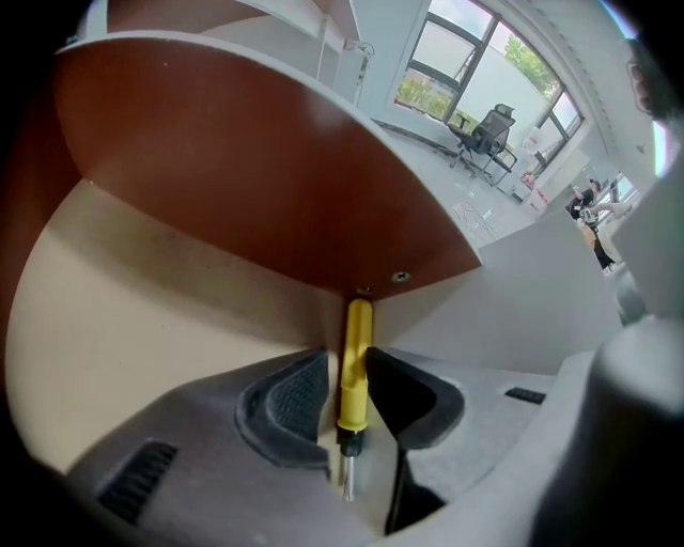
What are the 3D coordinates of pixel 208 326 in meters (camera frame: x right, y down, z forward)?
(-0.076, 0.031, 0.071)

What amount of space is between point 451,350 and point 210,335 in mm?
128

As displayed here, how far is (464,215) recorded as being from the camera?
1100mm

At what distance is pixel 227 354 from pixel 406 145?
93.74 inches

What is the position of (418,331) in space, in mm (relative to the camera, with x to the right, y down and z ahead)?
(43, 36, 87)

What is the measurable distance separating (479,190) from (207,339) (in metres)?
2.540

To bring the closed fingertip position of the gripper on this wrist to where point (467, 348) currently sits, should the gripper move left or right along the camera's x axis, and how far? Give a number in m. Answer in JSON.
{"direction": "right", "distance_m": 0.051}

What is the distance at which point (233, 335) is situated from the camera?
0.252ft

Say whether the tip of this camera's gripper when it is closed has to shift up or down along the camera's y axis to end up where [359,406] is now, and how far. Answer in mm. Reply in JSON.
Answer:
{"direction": "down", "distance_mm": 45}

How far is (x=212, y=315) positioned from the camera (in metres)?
0.074

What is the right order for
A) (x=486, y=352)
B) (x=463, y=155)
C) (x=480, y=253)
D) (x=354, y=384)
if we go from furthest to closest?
(x=463, y=155), (x=354, y=384), (x=480, y=253), (x=486, y=352)

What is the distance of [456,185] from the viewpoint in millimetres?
1407

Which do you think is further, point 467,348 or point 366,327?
point 366,327

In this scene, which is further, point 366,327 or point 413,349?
point 366,327

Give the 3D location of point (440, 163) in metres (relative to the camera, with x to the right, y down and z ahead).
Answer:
(1.184, -1.336, 1.633)

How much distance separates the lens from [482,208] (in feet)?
4.284

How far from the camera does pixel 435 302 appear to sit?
0.289 feet

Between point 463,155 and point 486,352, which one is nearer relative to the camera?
point 486,352

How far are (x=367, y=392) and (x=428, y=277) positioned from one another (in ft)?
0.302

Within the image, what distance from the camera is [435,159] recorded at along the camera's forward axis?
5.431 ft

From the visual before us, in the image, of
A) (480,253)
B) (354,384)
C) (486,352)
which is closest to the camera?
(486,352)

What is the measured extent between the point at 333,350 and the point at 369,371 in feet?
0.092

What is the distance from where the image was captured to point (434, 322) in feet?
0.274

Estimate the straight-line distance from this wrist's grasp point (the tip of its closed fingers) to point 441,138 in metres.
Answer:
3.112

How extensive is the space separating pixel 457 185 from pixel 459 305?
1990 millimetres

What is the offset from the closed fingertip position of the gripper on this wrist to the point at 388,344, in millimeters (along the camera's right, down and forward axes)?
(19, -6, -14)

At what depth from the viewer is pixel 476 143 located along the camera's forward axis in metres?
1.418
